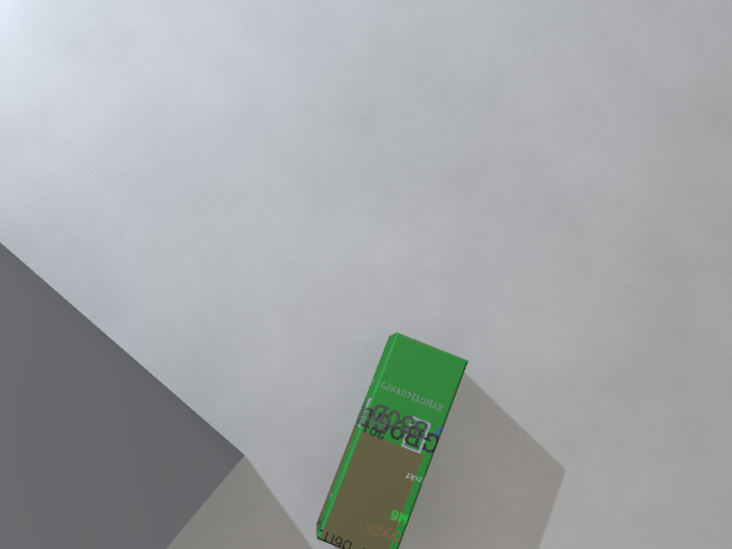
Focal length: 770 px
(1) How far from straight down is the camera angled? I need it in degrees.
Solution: 9
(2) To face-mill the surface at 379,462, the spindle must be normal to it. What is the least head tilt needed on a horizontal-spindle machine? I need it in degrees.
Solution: 90
